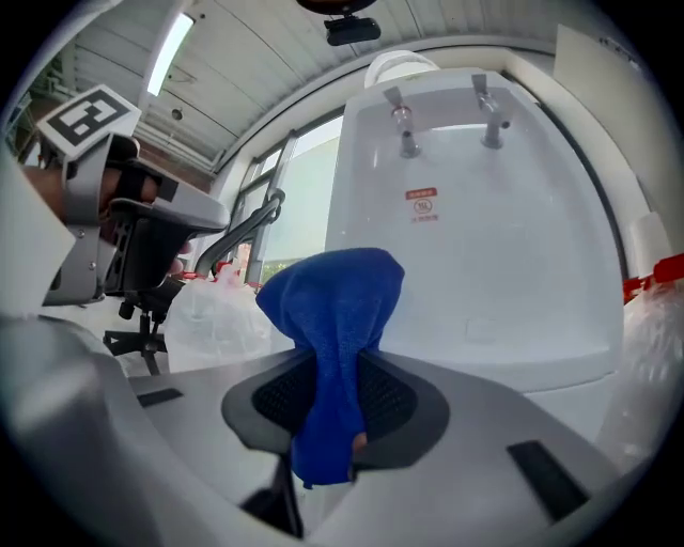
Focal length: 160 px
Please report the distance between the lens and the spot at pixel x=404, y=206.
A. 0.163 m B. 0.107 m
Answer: A.
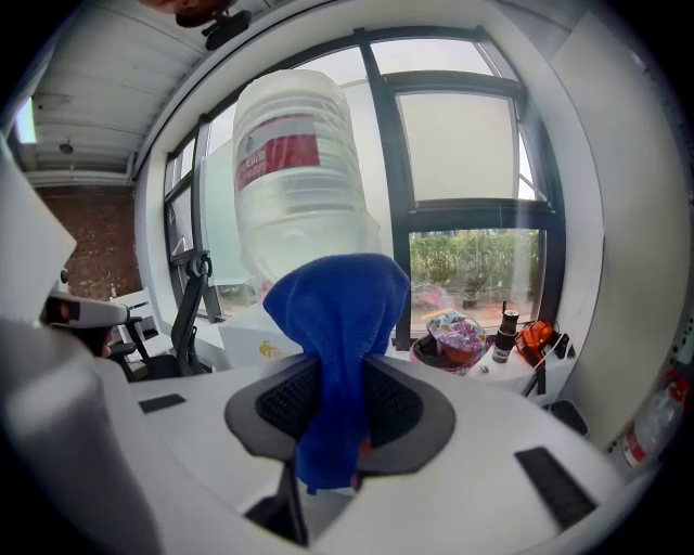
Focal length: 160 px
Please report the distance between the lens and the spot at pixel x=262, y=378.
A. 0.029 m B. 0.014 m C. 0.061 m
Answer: C.
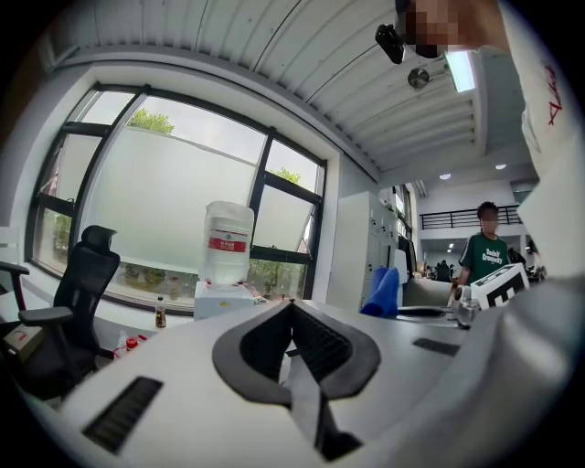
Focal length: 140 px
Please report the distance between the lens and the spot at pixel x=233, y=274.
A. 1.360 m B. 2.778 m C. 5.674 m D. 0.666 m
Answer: D.
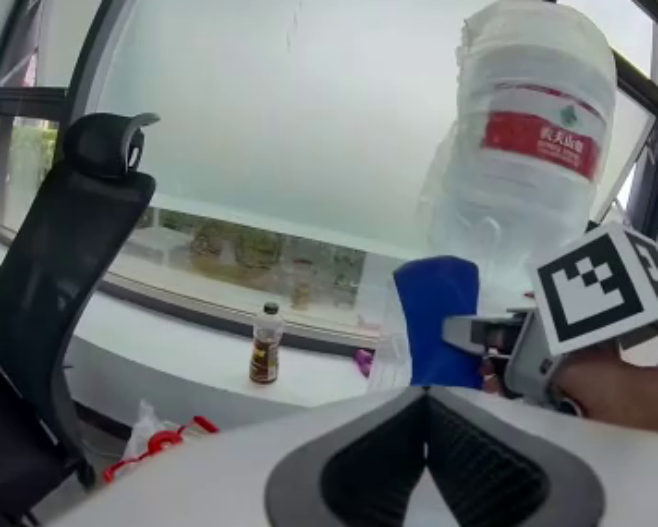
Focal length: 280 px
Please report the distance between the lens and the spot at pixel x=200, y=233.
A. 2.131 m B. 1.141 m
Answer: B.
